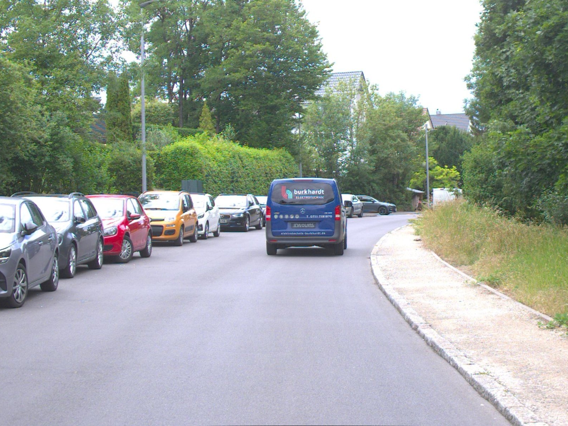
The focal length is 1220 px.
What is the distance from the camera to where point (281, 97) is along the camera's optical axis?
242ft

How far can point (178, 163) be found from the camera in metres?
54.5

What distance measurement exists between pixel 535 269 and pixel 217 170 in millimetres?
37503

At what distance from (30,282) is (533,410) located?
9182 millimetres

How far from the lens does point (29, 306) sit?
15908 millimetres

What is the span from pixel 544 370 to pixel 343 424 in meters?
2.77

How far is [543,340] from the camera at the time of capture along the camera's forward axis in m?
12.1

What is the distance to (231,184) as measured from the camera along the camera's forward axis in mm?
57051

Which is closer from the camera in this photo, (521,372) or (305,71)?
(521,372)

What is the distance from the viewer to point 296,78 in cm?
7431

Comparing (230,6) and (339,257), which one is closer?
(339,257)

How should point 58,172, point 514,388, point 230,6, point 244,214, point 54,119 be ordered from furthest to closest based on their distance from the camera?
point 230,6 → point 244,214 → point 58,172 → point 54,119 → point 514,388

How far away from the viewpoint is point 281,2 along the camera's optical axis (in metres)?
71.6

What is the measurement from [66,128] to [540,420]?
94.0 ft

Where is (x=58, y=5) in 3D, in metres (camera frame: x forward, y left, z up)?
(38.03, 7.03, 6.43)

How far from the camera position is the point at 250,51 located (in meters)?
71.2

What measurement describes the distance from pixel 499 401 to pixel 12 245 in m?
8.57

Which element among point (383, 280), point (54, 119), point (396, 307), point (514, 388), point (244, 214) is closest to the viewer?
point (514, 388)

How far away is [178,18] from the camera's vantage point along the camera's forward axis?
74066 millimetres

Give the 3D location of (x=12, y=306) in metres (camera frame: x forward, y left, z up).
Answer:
(15.93, 3.55, -1.21)

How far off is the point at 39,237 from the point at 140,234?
996 cm

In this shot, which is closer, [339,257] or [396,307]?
[396,307]

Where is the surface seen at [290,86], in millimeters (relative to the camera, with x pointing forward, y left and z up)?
(74147, -368, 7678)
